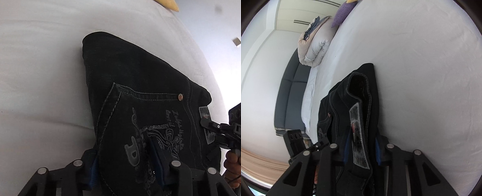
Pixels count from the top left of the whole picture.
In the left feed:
Ranking the spot at pixel 106,113 and the spot at pixel 89,46 by distance from the camera, which comes out farther? Answer in JSON.
Answer:
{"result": "spot at pixel 89,46"}
Could you estimate how far the spot at pixel 130,144 is from the camera (meters)? Roughly is fine. Answer in JSON.
Answer:
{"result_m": 0.10}
Out of the spot at pixel 108,77 and the spot at pixel 102,134, which is closer in? Answer in JSON.
Answer:
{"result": "spot at pixel 102,134"}
What's the range from the camera to the spot at pixel 118,100 (meters)? Roughly is fine. Answer in JSON.
Answer:
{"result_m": 0.12}
I want to know how far the spot at pixel 96,77 is from the camera. [meters] Roughly is fine. Answer in JSON.
Answer:
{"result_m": 0.13}
How far is the spot at pixel 118,100 from the spot at pixel 96,77 (meters)? Roughly is fine. Answer in JSON.
Answer:
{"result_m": 0.04}
